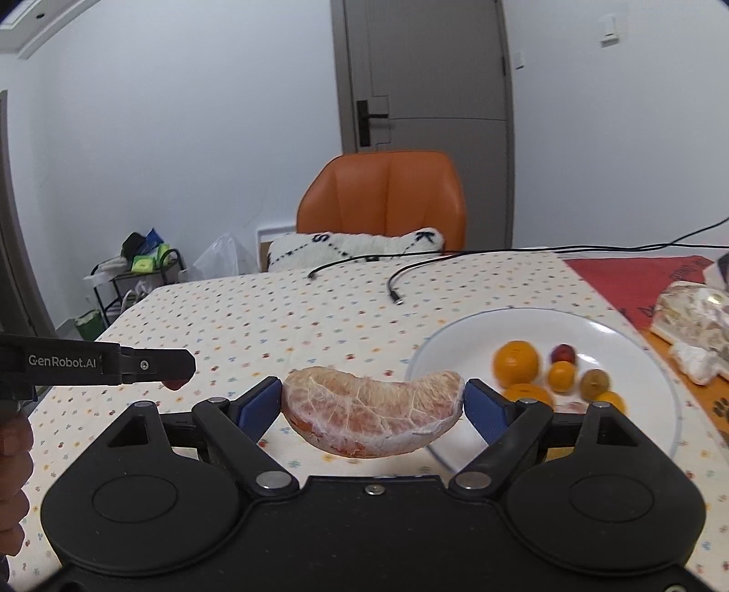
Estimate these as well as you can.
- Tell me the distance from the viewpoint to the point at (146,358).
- 0.138 metres
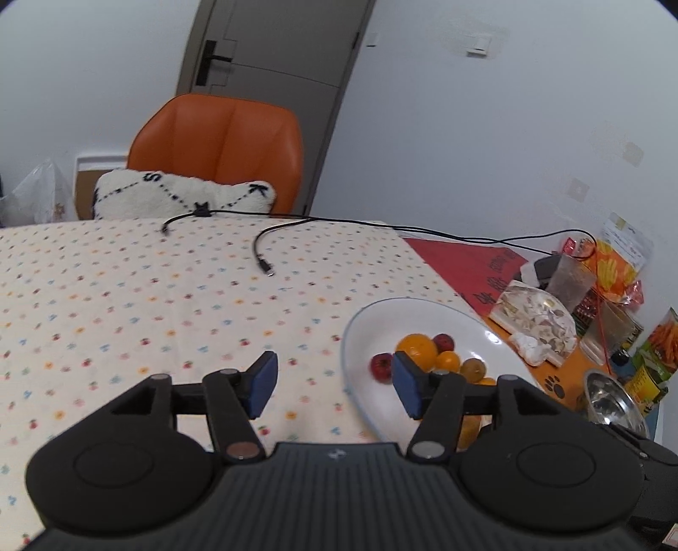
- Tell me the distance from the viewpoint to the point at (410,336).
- 0.277 metres
